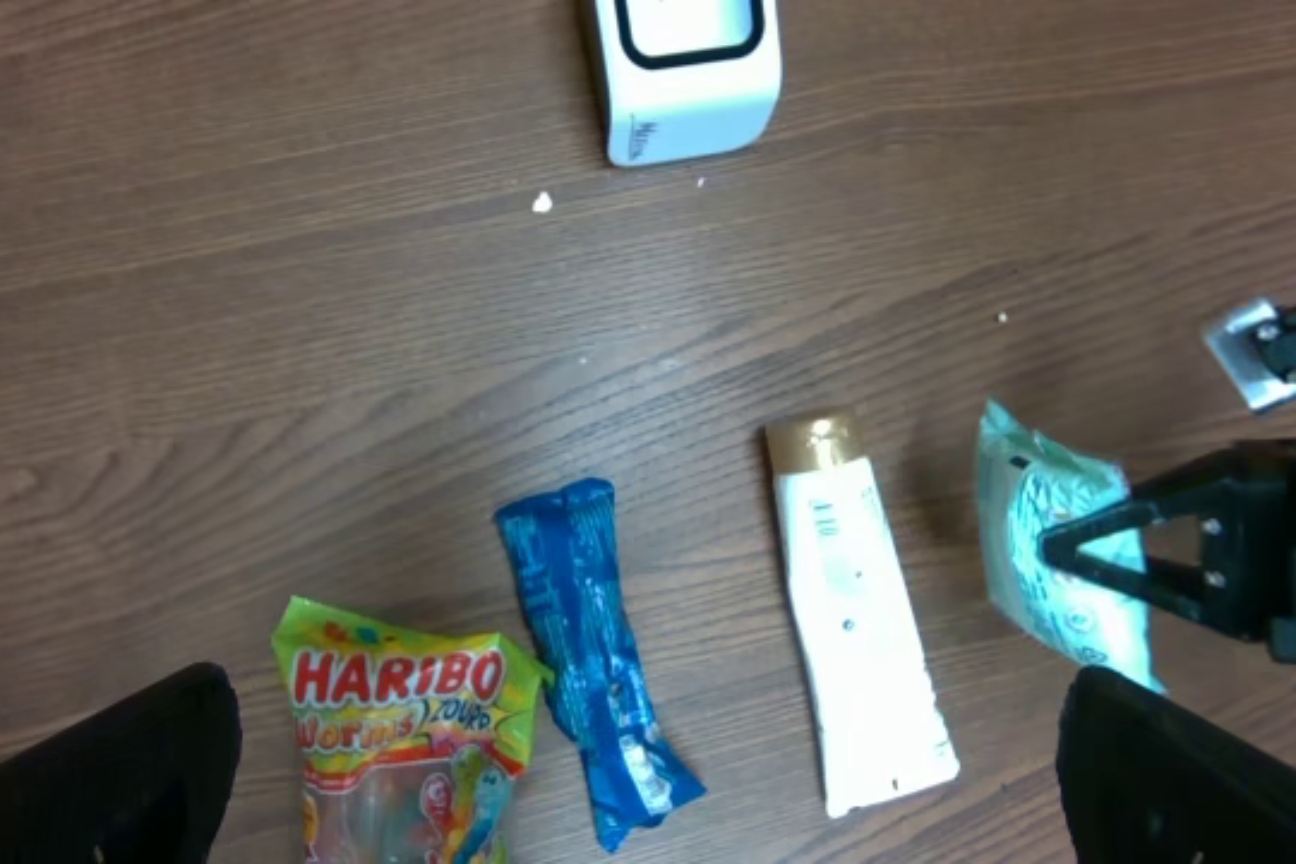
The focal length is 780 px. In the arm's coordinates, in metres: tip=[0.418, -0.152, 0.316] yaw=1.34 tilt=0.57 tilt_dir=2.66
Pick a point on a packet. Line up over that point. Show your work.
Packet: at (411, 699)
Spot straight below the gripper: (540, 558)
Offset right in the image ≈ -0.058 m
Offset up in the image ≈ -0.066 m
Image right, in the arm's axes = (cos(yaw), sin(yaw)) = (cos(1.34), sin(1.34)) = (0.229, 0.973)
Image up, in the arm's axes = (-sin(yaw), cos(yaw)) = (-0.973, 0.229)
Move = offset right × image right + offset up × image up = -0.058 × (0.229, 0.973) + (-0.066) × (-0.973, 0.229) = (0.051, -0.072) m
New position = tip + move = (0.418, -0.152) + (0.051, -0.072) = (0.469, -0.224) m
Distance to move = √(0.051² + (-0.072)²) = 0.088 m
Lined up to begin with (within 0.02 m)? 0.088 ≥ 0.02, so no
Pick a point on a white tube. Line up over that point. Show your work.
White tube: at (886, 752)
Spot straight below the gripper: (540, 558)
Offset right in the image ≈ 0.187 m
Offset up in the image ≈ -0.103 m
Image right, in the arm's axes = (cos(yaw), sin(yaw)) = (cos(1.34), sin(1.34)) = (0.229, 0.973)
Image up, in the arm's axes = (-sin(yaw), cos(yaw)) = (-0.973, 0.229)
Move = offset right × image right + offset up × image up = 0.187 × (0.229, 0.973) + (-0.103) × (-0.973, 0.229) = (0.143, 0.158) m
New position = tip + move = (0.418, -0.152) + (0.143, 0.158) = (0.561, 0.006) m
Distance to move = √(0.143² + 0.158²) = 0.213 m
Lined up to begin with (within 0.02 m)? 0.213 ≥ 0.02, so no
